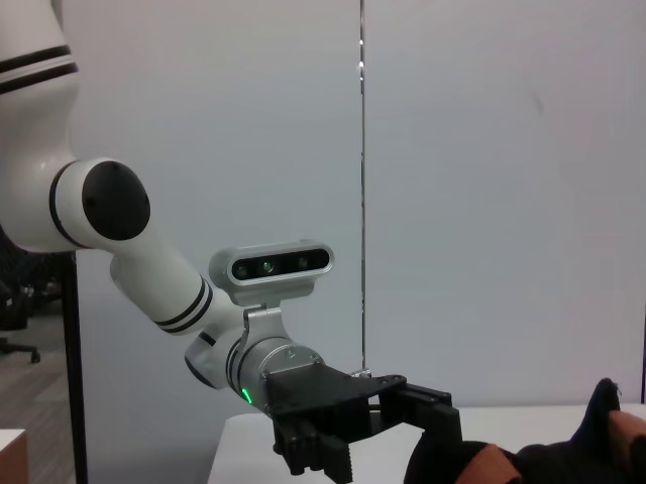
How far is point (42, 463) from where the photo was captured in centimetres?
163.7

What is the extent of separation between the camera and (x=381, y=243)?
801 millimetres

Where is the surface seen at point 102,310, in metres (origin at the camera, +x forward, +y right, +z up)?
(0.804, -0.297, -0.087)

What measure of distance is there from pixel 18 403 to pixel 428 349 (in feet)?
5.76

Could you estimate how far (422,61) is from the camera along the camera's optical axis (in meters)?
0.78

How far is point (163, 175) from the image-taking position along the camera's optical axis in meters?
0.78

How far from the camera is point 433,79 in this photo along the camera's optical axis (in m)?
0.78

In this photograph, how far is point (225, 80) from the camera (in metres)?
0.77

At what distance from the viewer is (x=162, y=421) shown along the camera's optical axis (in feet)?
2.70

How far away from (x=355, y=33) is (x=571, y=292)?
44.1 centimetres

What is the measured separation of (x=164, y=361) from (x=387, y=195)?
0.37 metres

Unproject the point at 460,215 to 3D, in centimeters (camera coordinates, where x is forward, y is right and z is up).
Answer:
(80.2, 17.2, 3.8)

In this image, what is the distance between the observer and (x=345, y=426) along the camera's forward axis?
1.314 feet

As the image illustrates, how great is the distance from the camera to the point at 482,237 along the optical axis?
2.646ft

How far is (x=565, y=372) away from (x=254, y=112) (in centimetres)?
53.8

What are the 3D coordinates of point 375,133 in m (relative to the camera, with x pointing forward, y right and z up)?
(0.787, 0.060, 0.142)

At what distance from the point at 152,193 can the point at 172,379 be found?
0.25m

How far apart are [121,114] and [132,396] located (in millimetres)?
369
